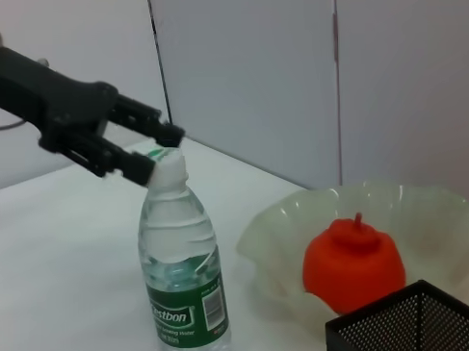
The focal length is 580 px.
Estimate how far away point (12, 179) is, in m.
0.90
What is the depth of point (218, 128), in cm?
86.3
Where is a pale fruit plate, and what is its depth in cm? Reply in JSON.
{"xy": [436, 229], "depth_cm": 53.5}
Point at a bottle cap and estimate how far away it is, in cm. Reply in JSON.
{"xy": [171, 171], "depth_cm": 39.8}
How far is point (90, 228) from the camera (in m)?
0.72
